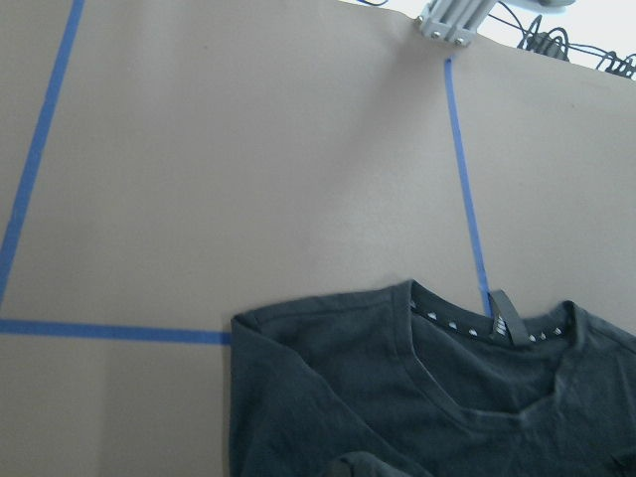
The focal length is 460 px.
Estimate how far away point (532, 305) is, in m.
0.452
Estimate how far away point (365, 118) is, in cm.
48.3
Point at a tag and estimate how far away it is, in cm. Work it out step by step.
Pixel: (507, 320)
Endpoints: (489, 292), (515, 345)
Apparent size = sqrt((515 - 489)^2 + (345 - 292)^2) = 59 px
Actual size: about 5.2 cm
Depth = focal length * actual size / apparent size = 460 * 5.2 / 59 = 40.5 cm
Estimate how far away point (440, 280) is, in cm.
43.2
